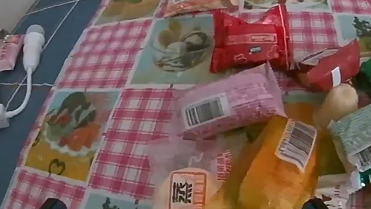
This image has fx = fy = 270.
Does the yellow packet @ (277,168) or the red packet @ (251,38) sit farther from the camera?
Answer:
The red packet
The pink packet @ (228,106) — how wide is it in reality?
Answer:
~0.043 m
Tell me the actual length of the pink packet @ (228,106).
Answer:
~0.093 m
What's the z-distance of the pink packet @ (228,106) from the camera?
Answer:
~0.221 m
